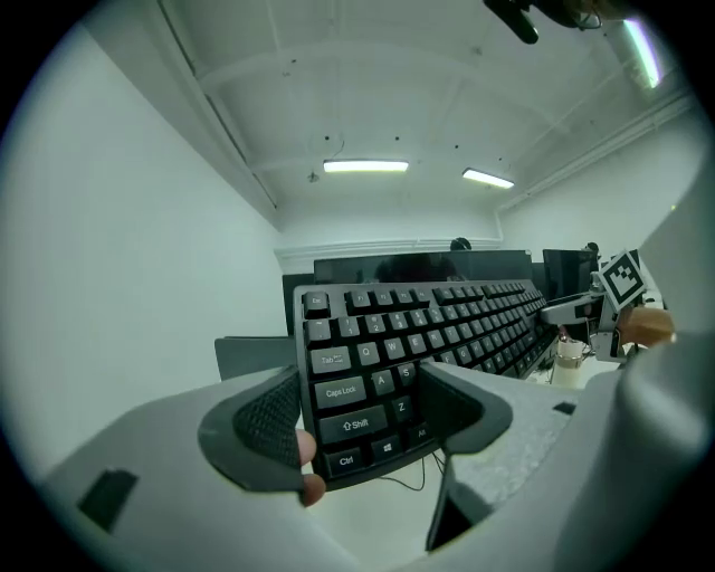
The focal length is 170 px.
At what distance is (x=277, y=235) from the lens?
3.123 meters

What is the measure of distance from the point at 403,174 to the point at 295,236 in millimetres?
2492

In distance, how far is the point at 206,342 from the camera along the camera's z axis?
1.095 meters

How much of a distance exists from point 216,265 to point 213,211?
0.555 m

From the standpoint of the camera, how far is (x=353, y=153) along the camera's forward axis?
2.373m

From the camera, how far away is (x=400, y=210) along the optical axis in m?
3.430

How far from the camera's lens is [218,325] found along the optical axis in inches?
51.34

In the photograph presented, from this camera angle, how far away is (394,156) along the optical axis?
2394mm

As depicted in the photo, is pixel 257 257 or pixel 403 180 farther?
pixel 403 180

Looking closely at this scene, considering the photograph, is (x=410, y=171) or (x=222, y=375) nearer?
(x=222, y=375)

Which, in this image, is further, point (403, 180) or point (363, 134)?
point (403, 180)

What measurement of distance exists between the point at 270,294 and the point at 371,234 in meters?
2.236

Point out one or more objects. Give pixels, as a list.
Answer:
- thin cable [416,489]
- keyboard [413,336]

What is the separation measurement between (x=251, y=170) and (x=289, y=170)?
0.668m

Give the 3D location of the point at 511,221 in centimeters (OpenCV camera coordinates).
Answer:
(361.9, -149.2, 305.4)

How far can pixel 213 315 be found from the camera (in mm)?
1268

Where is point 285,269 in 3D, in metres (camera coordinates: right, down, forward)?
(-1.540, -0.308, 3.369)

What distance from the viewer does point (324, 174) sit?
2.783 metres
